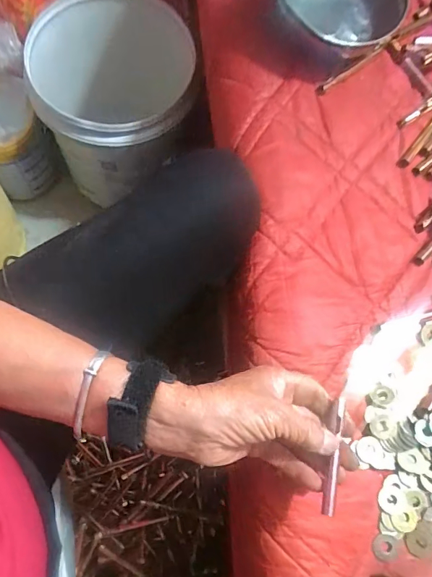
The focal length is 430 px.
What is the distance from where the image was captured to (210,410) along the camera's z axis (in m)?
0.282

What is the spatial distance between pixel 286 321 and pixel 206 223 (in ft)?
0.379

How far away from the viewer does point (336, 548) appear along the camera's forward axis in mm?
333

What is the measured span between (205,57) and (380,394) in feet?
1.268

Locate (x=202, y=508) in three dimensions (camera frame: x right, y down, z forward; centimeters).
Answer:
(-2.0, 31.8, 58.2)

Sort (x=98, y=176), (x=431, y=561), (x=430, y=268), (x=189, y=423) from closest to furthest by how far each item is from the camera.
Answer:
1. (x=189, y=423)
2. (x=431, y=561)
3. (x=430, y=268)
4. (x=98, y=176)

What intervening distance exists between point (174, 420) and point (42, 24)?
73.2cm

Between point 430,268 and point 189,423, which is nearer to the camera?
point 189,423

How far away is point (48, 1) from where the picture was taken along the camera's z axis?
0.744 meters

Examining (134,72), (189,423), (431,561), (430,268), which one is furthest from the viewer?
(134,72)

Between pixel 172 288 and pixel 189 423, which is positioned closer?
pixel 189 423

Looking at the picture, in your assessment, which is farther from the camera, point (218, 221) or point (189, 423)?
point (218, 221)

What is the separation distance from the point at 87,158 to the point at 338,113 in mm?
459

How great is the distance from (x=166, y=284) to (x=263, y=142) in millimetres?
175

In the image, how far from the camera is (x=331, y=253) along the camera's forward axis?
1.398 feet

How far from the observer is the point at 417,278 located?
430 mm

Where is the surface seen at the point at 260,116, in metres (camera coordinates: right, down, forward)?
(0.044, -0.173, 0.463)

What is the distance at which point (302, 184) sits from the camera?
1.455ft

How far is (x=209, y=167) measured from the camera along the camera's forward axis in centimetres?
37.8

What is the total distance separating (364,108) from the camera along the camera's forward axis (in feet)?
1.593

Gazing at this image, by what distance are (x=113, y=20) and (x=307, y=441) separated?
821 millimetres

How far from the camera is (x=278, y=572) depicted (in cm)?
32.6

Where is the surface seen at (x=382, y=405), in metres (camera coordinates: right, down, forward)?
(0.145, 0.104, 0.375)
